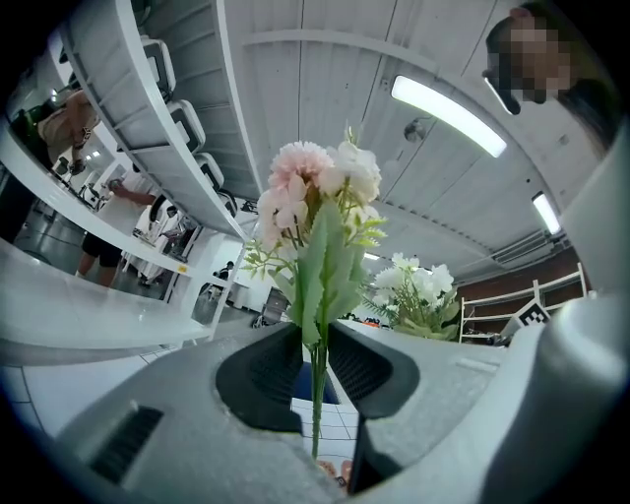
Query: How far back from the lens is the surface at x=438, y=190?
Result: 1.72 metres
Query: depth check: the surface at x=229, y=238 vs the surface at x=380, y=281, which is farther
Result: the surface at x=229, y=238
Query: Which one is farther, camera-wise: the surface at x=204, y=192 or the surface at x=213, y=249?
Result: the surface at x=213, y=249
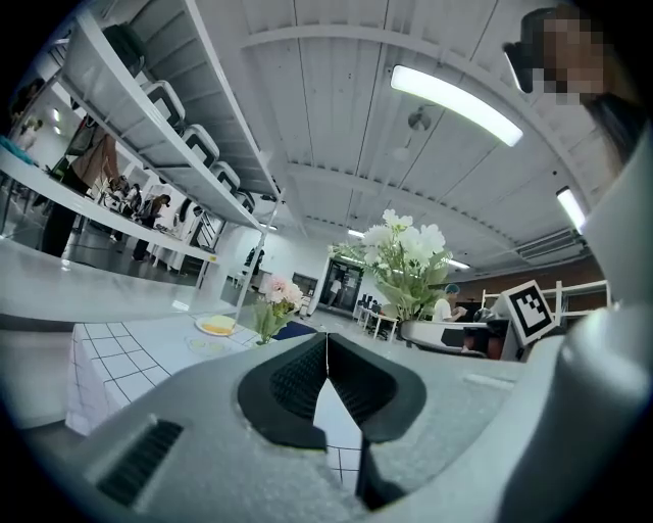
Query: How far back from the lens is the surface at x=447, y=241?
Result: 3.20 metres
Query: depth check: the surface at x=421, y=328 vs the surface at x=433, y=283, which is farther
Result: the surface at x=433, y=283
Query: Which one is farther, camera-wise: the surface at x=316, y=222 or the surface at x=317, y=186?
Result: the surface at x=316, y=222
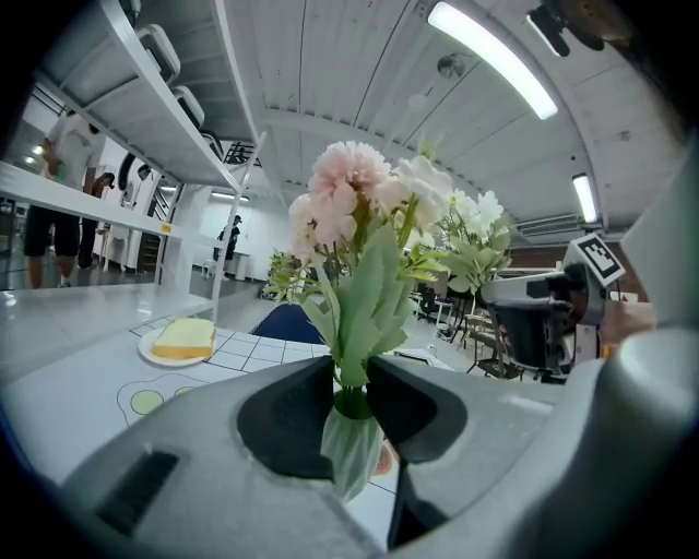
Query: How far back from the lens is the surface at x=234, y=216?
Result: 1.04 metres
Query: depth check: the surface at x=206, y=360 vs the surface at x=210, y=228, which is farther
Result: the surface at x=210, y=228
Query: Which one is farther, camera-wise: the surface at x=243, y=293 or the surface at x=281, y=154?
Result: the surface at x=243, y=293
